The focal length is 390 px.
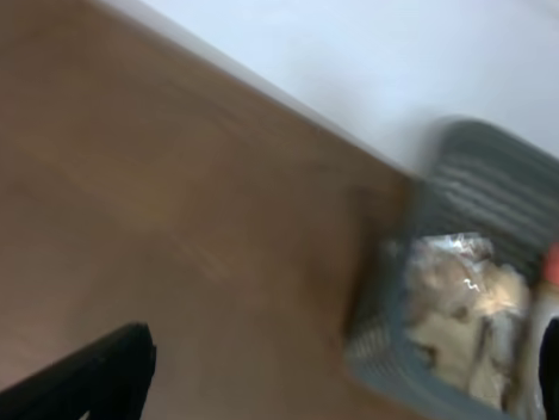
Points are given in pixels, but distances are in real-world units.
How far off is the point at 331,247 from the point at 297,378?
0.203 m

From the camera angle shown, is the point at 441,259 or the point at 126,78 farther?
the point at 126,78

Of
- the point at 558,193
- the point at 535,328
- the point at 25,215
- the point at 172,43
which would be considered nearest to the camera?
the point at 558,193

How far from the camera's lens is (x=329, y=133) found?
72.8 cm

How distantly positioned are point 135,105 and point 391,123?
431 millimetres

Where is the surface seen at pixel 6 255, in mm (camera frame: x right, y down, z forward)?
(-346, 59, 533)

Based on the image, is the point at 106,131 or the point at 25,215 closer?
the point at 25,215

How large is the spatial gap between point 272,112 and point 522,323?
0.542 m

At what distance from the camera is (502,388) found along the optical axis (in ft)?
1.664

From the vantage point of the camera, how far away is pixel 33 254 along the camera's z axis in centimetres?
53.9

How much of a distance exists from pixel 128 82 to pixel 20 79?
15.5cm

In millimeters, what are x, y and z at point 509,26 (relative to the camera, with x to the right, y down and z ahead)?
(278, -222, 436)

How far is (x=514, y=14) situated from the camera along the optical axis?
42.5cm

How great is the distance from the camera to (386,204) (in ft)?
2.227

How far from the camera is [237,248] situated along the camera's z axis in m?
0.592

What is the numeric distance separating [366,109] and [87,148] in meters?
0.446

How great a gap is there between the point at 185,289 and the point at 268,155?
26.5cm

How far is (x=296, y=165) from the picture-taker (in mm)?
680

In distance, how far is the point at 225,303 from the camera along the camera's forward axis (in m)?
0.551

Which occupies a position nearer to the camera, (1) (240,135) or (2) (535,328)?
(2) (535,328)

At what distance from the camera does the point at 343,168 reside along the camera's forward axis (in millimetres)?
697

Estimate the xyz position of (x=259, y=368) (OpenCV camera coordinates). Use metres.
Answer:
(-0.025, 0.210, 0.520)

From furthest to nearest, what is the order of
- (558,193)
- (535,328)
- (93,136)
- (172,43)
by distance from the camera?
(172,43)
(93,136)
(535,328)
(558,193)
